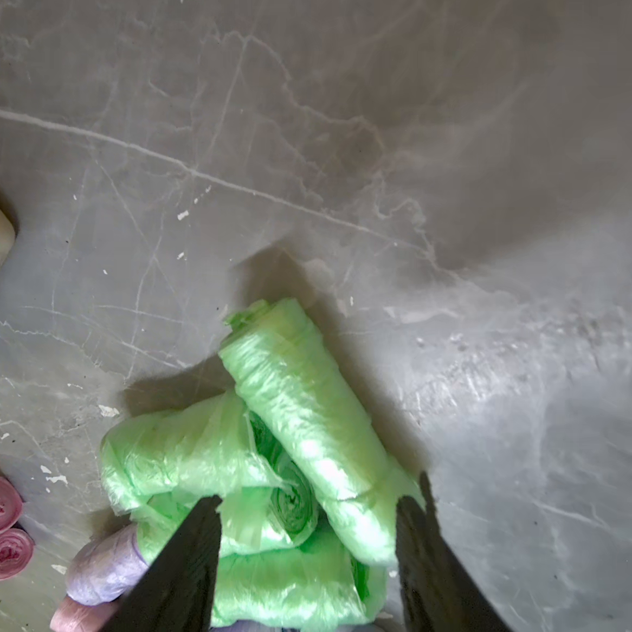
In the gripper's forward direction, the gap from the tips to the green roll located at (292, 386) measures 1.8 inches.
